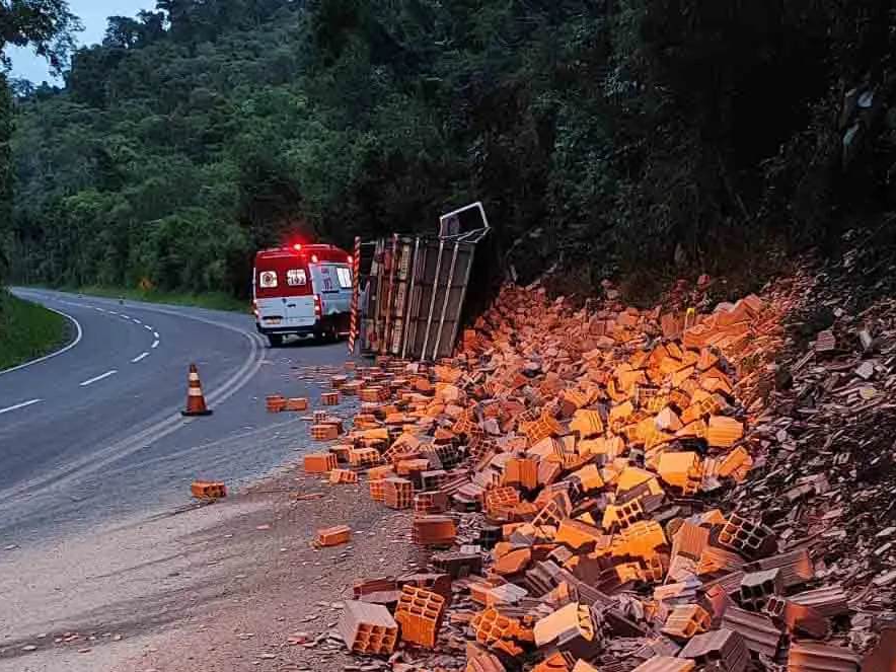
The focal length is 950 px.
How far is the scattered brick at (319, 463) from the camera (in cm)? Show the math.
Edge pixels: (302, 464), (336, 462)
True size ~ 31.0 cm
Apparent size = sqrt((336 - 302)**2 + (464 - 462)**2) = 34 px
Distance from the camera = focal length * true size / apparent size = 950 * 31.0 / 34 = 866.2 cm
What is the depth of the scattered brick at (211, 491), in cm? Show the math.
Edge pixels: (190, 489), (227, 491)
True size ~ 31.7 cm
Apparent size = sqrt((227 - 190)**2 + (491 - 489)**2) = 37 px
Distance from the camera = focal length * true size / apparent size = 950 * 31.7 / 37 = 813.9 cm
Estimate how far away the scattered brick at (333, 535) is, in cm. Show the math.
Edge pixels: (315, 540), (351, 532)
True size ~ 25.5 cm
Apparent size = sqrt((351 - 315)**2 + (540 - 532)**2) = 37 px
Distance from the camera = focal length * true size / apparent size = 950 * 25.5 / 37 = 654.7 cm
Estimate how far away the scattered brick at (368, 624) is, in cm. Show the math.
Edge pixels: (338, 626), (398, 626)
True size ~ 29.5 cm
Apparent size = 398 - 338 = 60 px
Distance from the camera = focal length * true size / apparent size = 950 * 29.5 / 60 = 467.1 cm
